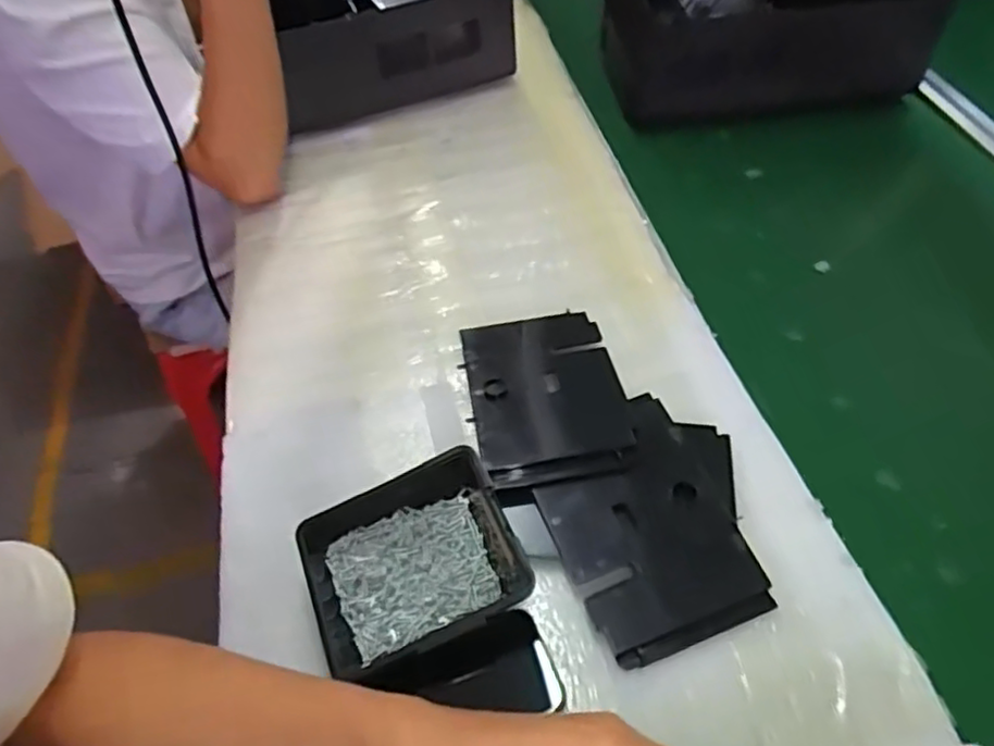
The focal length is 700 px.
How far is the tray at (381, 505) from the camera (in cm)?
48.7
